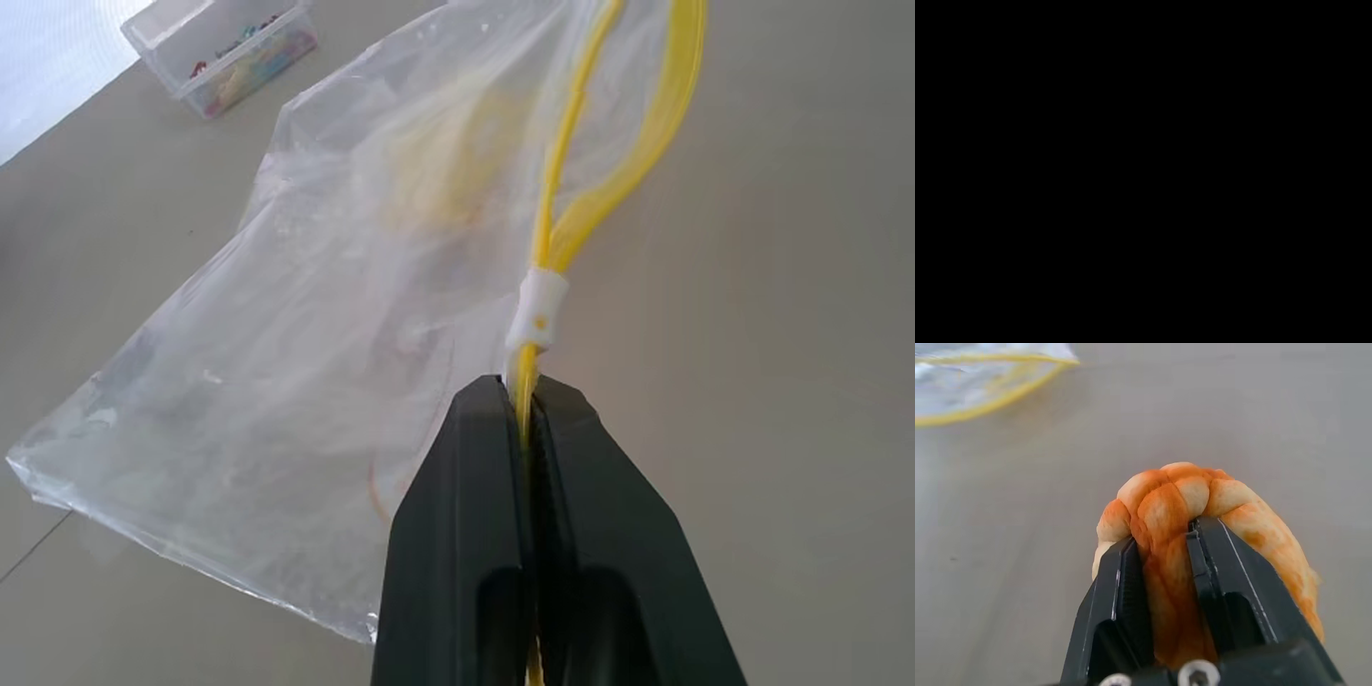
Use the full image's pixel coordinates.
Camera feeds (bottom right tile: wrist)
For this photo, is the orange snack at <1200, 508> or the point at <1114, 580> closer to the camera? The nearer one is the point at <1114, 580>.
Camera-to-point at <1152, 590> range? The camera is 7.8 cm from the point at <1152, 590>.
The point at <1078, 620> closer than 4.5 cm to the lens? No
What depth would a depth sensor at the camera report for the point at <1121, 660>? I'd estimate 6.2 cm.
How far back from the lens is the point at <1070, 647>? Roughly 6.1 cm.
